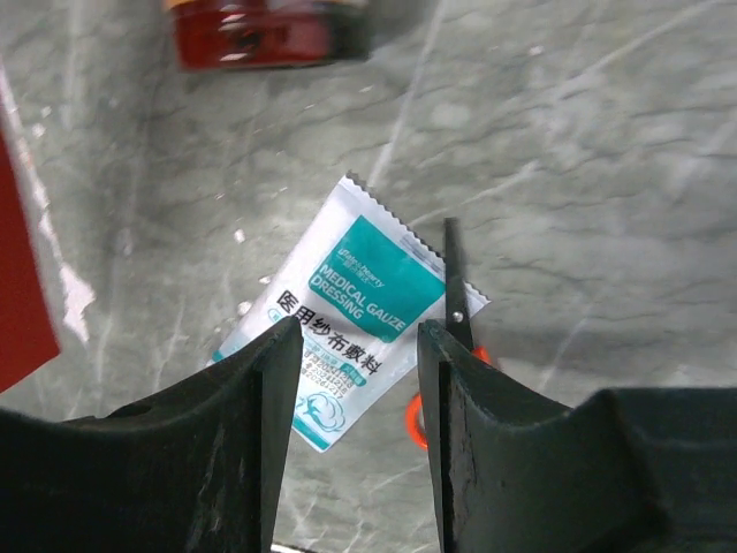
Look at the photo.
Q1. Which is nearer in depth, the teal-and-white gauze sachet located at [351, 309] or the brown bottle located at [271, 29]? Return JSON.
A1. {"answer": "brown bottle"}

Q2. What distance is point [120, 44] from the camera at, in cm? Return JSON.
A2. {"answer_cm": 13.8}

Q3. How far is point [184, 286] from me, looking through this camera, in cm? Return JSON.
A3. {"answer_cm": 17.1}

